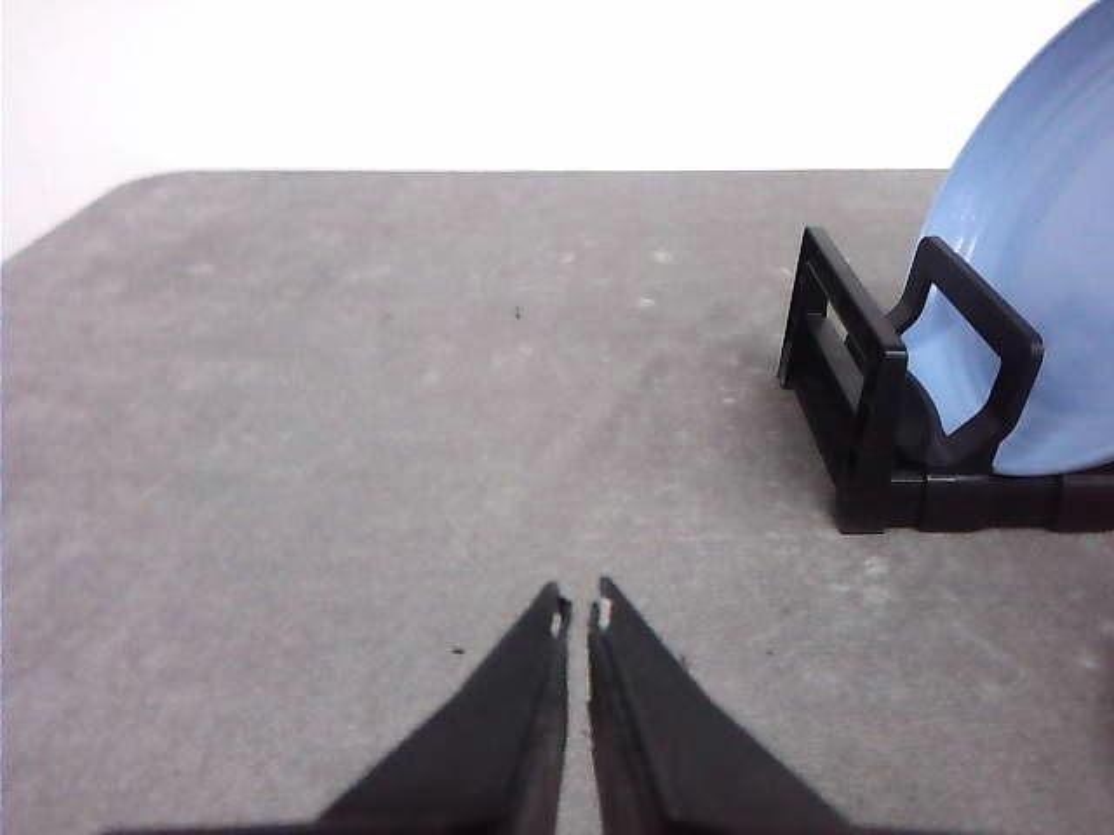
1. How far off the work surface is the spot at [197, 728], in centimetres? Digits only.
0.0
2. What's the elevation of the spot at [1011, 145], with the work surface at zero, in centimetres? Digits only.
10.8
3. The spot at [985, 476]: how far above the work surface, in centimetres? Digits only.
2.3
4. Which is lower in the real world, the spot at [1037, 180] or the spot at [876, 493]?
spot at [876, 493]
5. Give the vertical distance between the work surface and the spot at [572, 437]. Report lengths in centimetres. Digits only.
0.0
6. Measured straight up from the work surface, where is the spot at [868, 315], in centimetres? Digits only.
7.8
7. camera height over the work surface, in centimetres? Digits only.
20.6
